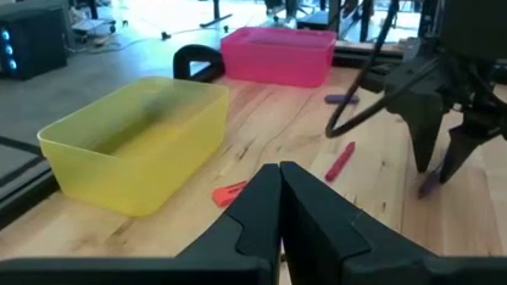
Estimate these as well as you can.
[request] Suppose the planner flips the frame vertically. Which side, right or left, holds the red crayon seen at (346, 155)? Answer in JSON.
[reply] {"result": "right"}
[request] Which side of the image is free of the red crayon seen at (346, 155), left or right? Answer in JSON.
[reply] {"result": "left"}
